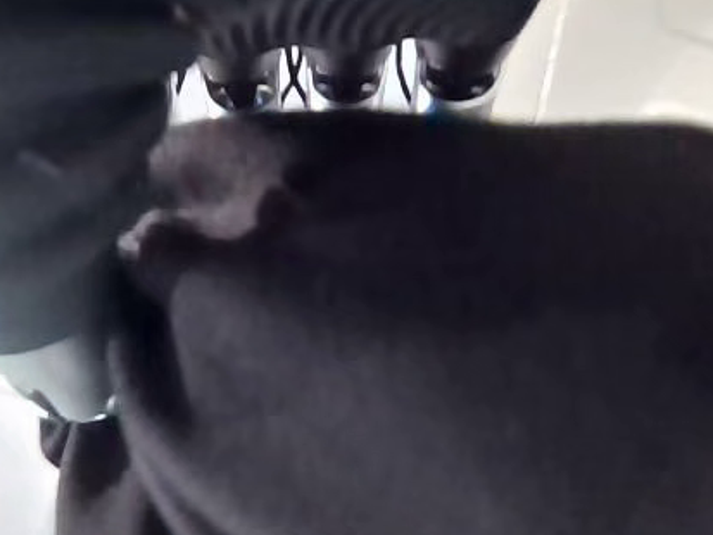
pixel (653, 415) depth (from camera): 0.075 m
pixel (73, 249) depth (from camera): 0.072 m
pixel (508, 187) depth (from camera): 0.091 m
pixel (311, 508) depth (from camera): 0.075 m
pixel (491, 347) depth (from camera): 0.079 m
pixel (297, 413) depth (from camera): 0.079 m
